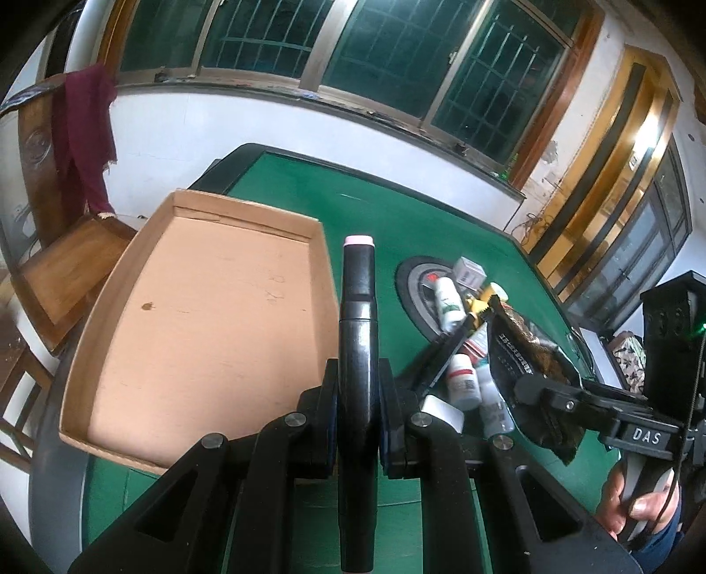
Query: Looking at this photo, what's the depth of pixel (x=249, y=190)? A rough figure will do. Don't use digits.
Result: thirty-nine centimetres
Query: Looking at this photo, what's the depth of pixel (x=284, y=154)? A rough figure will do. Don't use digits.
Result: fifty-five centimetres
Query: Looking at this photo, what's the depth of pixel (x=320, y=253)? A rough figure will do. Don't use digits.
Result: twenty-eight centimetres
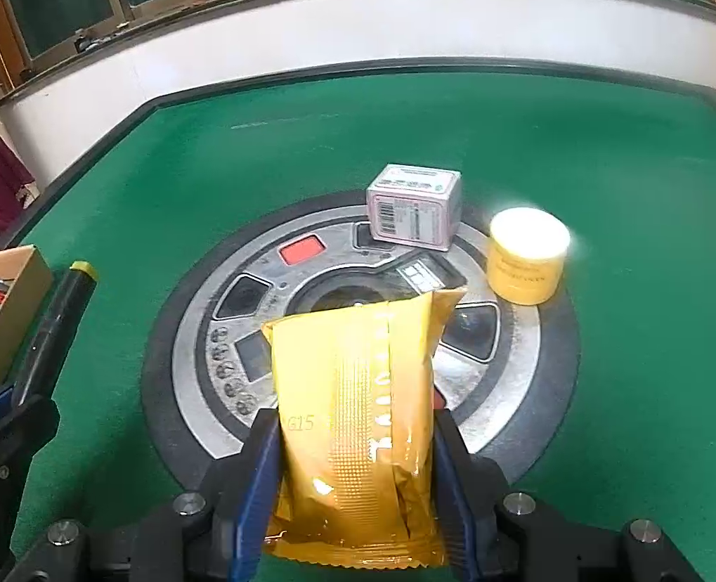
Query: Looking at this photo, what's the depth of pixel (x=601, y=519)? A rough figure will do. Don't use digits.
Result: twelve centimetres
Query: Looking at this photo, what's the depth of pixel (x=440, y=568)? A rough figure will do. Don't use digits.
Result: twelve centimetres
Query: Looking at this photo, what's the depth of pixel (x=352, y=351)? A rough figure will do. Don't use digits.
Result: eleven centimetres
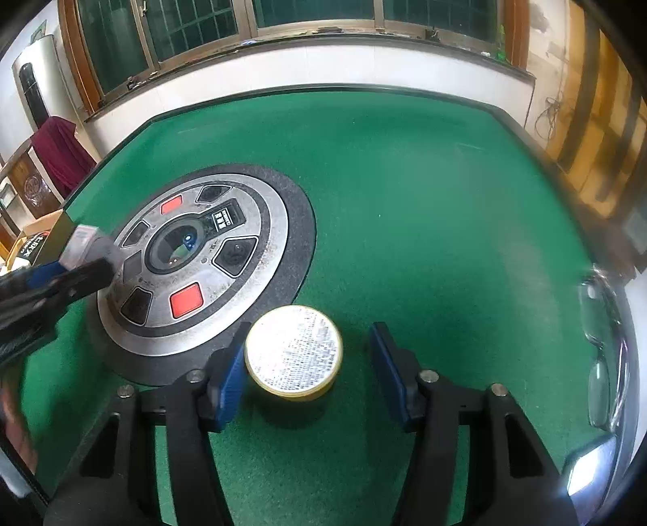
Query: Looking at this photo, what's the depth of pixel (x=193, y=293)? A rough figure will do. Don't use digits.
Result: fifteen centimetres
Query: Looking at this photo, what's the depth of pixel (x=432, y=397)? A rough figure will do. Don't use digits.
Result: seven centimetres
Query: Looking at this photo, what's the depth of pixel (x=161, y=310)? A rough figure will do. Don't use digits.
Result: fourteen centimetres
